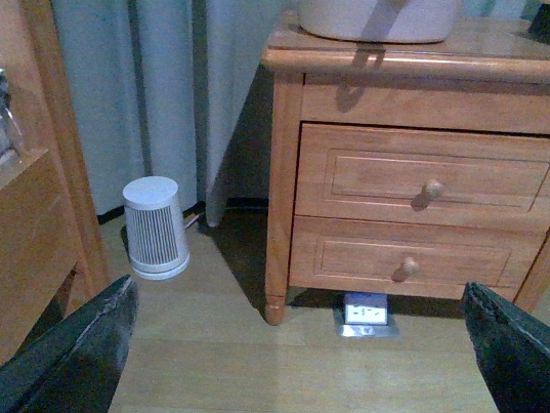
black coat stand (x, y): not in frame
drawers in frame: yes
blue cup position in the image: blue cup not found
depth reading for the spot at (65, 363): 7 centimetres
